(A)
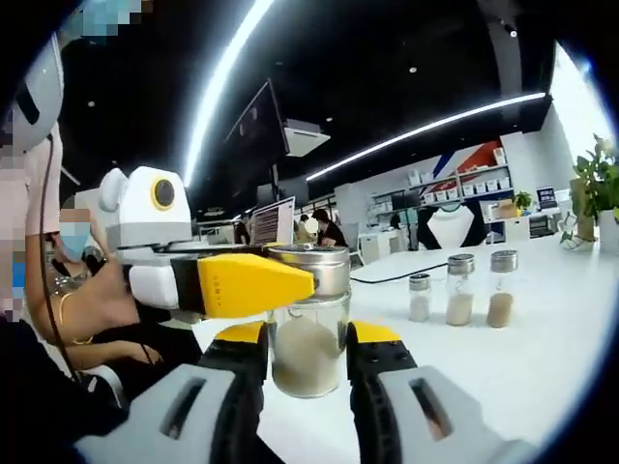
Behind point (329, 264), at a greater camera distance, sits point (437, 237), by 38.5 inches.
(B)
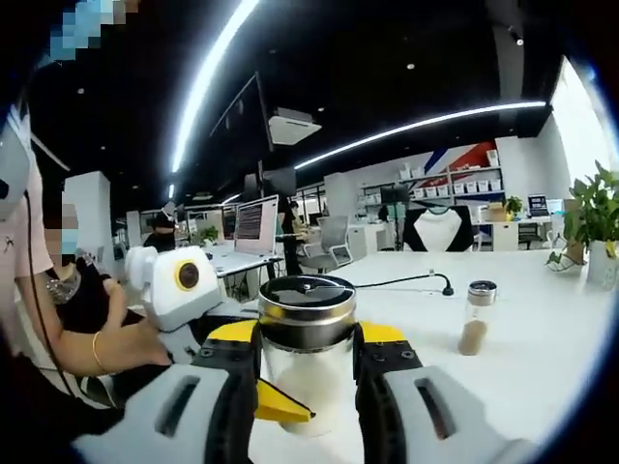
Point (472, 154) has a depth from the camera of 133.6 inches.
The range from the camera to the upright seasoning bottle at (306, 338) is 3.4 inches.
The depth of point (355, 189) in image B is 220.9 inches.
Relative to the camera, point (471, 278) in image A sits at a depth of 9.9 inches.
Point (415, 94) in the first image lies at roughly 89.3 inches from the camera.
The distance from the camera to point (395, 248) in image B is 157.8 inches.
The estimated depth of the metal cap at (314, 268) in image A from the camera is 3.5 inches.
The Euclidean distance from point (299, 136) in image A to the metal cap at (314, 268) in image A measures 131.0 inches.
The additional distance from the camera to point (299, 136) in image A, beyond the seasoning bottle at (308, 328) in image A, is 116.1 inches.
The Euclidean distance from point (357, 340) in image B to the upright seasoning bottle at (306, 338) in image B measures 1.1 inches.
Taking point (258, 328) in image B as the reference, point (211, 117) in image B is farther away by 98.6 inches.
